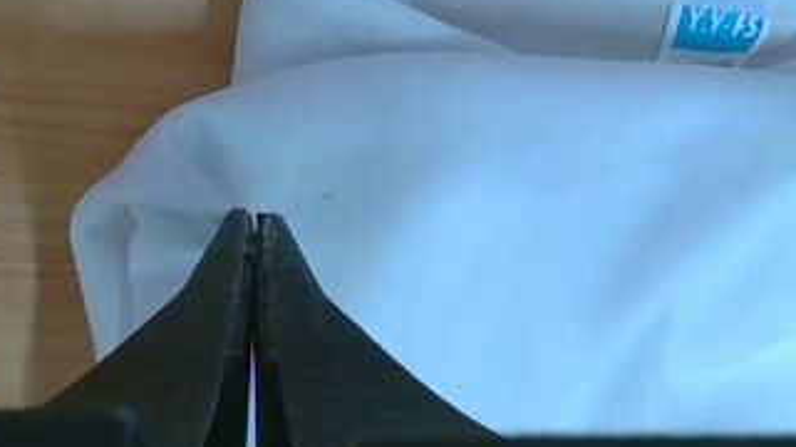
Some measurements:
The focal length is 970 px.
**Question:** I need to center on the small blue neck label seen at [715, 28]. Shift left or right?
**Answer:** right

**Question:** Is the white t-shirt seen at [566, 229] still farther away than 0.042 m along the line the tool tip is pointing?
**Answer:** nope

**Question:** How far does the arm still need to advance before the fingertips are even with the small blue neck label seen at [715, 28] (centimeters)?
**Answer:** 7.3 cm

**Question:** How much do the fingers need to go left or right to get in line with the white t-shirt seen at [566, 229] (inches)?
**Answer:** right: 2.3 in

